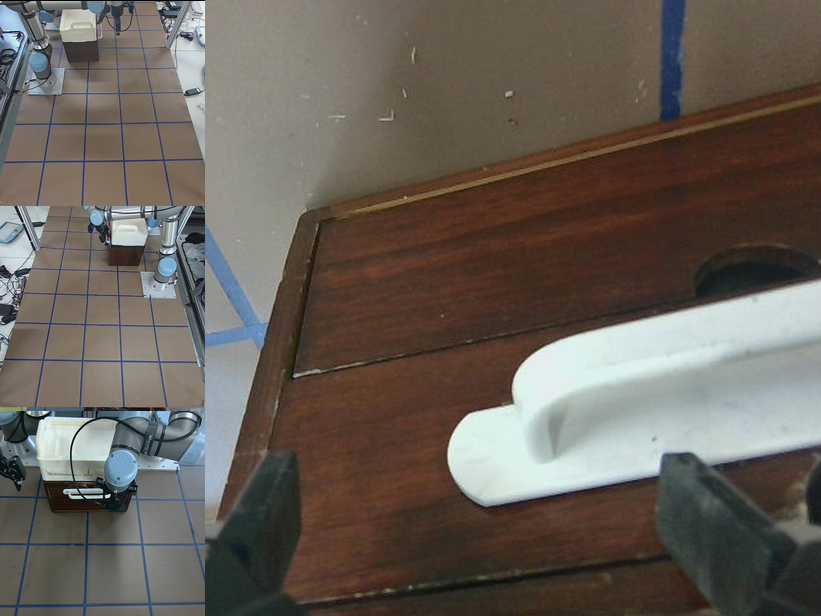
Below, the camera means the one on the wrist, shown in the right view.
Quick one: in the hand's frame, is the handle at pixel [630, 397] up or down from the tool line, and how far?
14 millimeters up

Can you see if the handle at pixel [630, 397] is left of the fingertips? Write 1 for yes and 0 for no.
0

